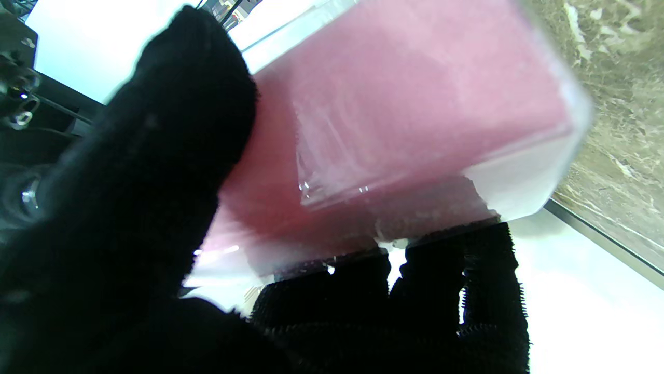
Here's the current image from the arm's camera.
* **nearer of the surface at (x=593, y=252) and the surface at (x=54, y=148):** the surface at (x=54, y=148)
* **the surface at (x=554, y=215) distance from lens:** 49.4 cm
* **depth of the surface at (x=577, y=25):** 15.7 cm
